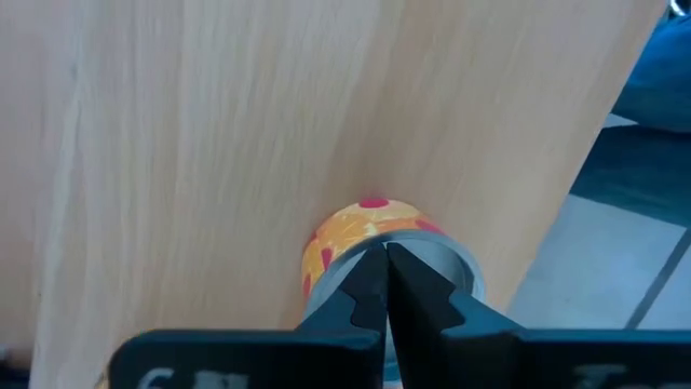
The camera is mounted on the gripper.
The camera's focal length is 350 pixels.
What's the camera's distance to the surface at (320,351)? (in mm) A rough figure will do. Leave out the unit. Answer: 35
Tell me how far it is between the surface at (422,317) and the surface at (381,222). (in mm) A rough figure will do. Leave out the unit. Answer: 62
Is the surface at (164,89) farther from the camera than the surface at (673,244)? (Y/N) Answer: N
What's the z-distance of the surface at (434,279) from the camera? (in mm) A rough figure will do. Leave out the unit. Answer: 79
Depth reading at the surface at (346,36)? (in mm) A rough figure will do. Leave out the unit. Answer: 123
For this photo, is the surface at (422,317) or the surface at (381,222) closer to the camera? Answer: surface at (422,317)
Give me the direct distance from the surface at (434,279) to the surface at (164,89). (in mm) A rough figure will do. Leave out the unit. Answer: 106
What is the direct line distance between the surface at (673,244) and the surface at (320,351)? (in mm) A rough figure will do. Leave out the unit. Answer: 2049
